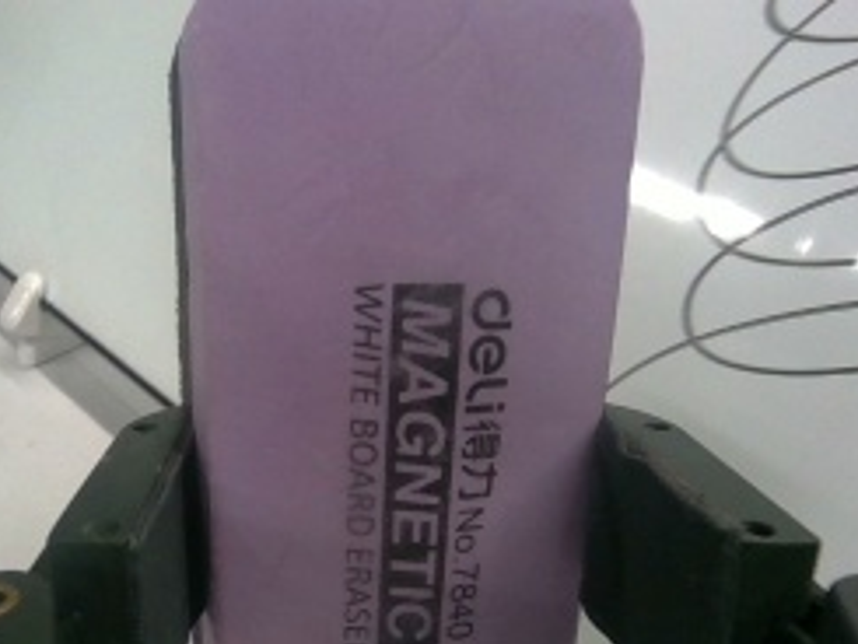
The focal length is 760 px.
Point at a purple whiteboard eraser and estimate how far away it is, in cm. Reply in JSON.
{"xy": [411, 127], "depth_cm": 7.7}
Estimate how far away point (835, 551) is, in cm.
14.7
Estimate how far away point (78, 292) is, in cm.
26.4
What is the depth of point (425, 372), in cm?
8.3
